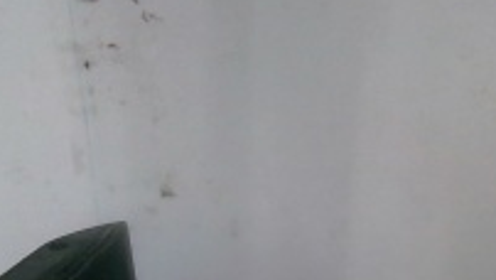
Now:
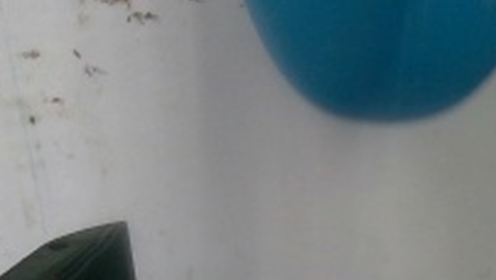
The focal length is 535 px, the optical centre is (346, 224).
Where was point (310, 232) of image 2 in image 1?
[355, 186]
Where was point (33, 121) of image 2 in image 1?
[87, 66]
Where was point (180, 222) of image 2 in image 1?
[227, 172]
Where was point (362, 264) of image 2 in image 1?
[404, 220]
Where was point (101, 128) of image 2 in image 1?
[155, 76]
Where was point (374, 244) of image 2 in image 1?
[417, 201]
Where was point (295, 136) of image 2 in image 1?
[346, 90]
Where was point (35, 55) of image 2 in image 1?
out of view
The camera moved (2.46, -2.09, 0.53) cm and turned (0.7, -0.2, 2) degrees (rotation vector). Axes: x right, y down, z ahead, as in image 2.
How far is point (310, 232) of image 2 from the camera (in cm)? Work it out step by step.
Match in image 1: (355, 186)
Lens distortion: small
Without the rotation = (355, 186) rotated by (-0.7, 0.2, -2) degrees = (356, 192)
Disparity in x = 356 - 310 = 46 px
Pixels from centre = 356 - 346 = 10 px
Depth = (focal length * move right - pixels from centre * move ahead) / disparity = (535 * 2.46 - 10 * 0.53) / 46 = (1316.1 - 5.3) / 46 = 1310.8 / 46 = 28.5 cm
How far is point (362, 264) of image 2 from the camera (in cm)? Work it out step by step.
Match in image 1: (404, 220)
Lens distortion: small
Without the rotation = (404, 220) rotated by (-0.7, 0.2, -2) degrees = (406, 224)
Disparity in x = 406 - 362 = 44 px
Pixels from centre = 406 - 346 = 60 px
Depth = (focal length * move right - pixels from centre * move ahead) / disparity = (535 * 2.46 - 60 * 0.53) / 44 = (1316.1 - 31.8) / 44 = 1284.3 / 44 = 29.2 cm
